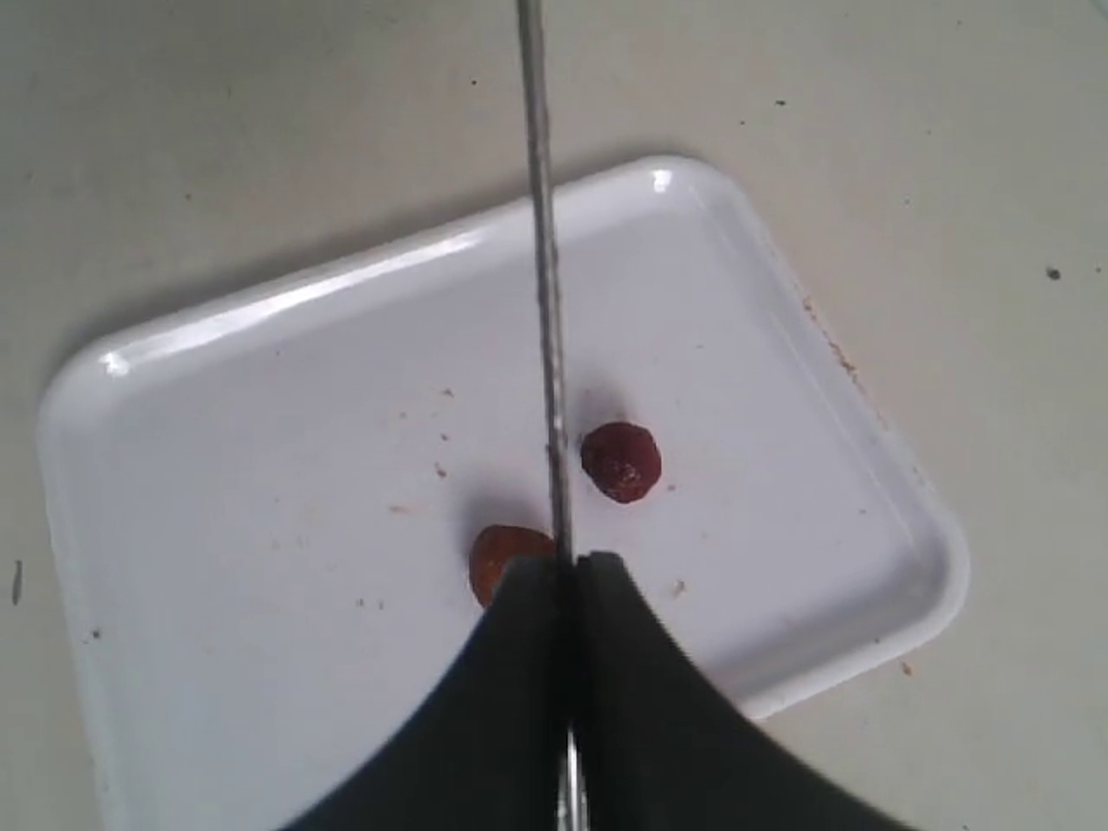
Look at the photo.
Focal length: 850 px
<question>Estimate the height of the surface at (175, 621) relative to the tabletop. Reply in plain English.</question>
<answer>Measured up from the tabletop, the surface at (175, 621) is at 0.0 inches.</answer>
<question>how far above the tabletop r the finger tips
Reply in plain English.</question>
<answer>The tool tip's height over the tabletop is 5.8 inches.</answer>
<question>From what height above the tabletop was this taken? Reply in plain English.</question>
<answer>The camera is 10.6 inches above the tabletop.</answer>
